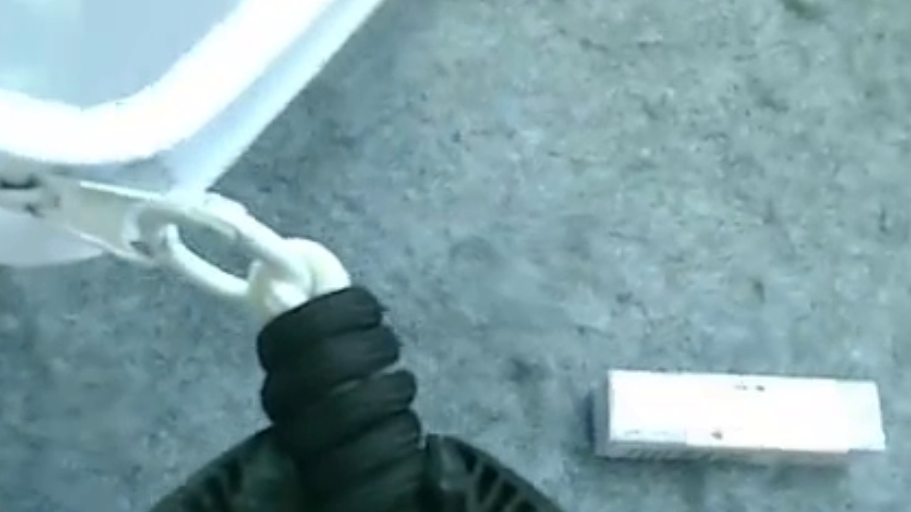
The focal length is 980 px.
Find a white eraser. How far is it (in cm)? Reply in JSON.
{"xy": [742, 415], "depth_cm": 21.1}
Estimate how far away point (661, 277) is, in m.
0.237
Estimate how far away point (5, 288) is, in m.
0.228
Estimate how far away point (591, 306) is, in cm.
23.3
